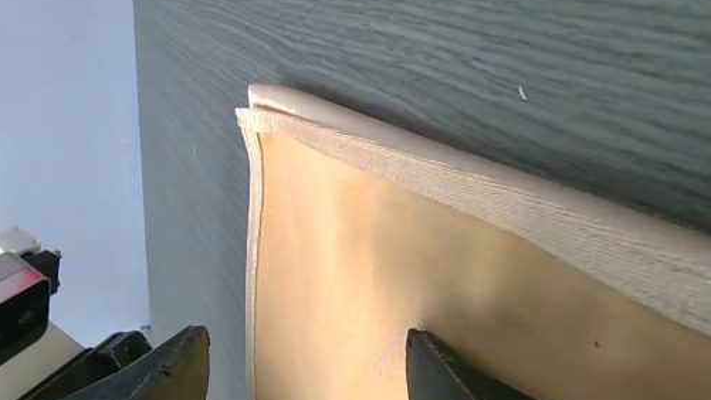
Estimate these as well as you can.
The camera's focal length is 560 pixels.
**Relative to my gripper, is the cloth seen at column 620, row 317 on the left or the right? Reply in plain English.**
Right, I think.

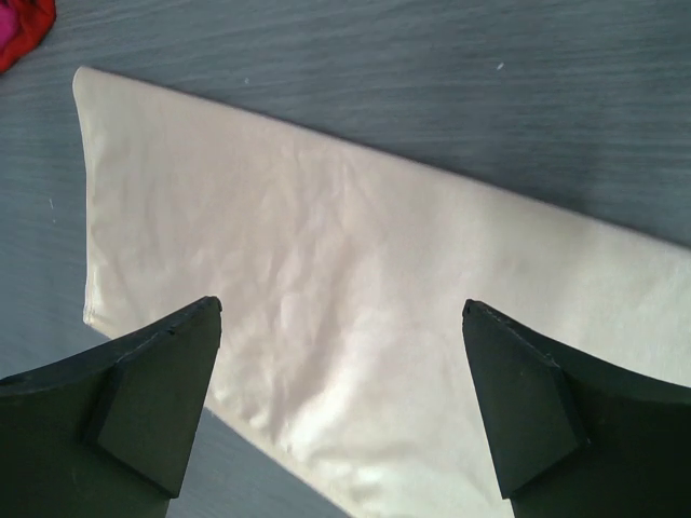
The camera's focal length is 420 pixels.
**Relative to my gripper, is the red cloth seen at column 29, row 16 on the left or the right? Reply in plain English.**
Left, I think.

